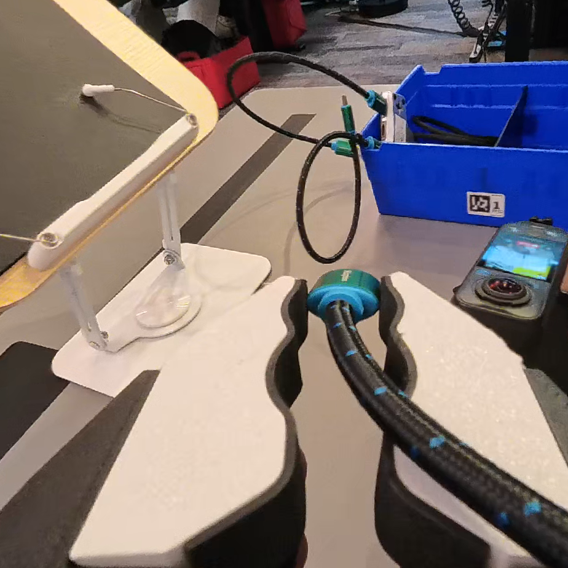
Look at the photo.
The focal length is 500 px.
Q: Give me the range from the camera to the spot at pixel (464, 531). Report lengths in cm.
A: approximately 6.0 centimeters
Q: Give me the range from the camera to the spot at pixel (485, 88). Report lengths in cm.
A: approximately 63.5 centimeters
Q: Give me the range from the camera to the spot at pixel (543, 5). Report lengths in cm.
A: approximately 253.1 centimeters
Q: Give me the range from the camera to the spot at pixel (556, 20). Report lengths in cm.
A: approximately 257.8 centimeters
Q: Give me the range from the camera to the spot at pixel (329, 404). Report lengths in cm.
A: approximately 42.2 centimeters
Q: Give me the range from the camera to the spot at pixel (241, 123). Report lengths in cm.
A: approximately 93.8 centimeters
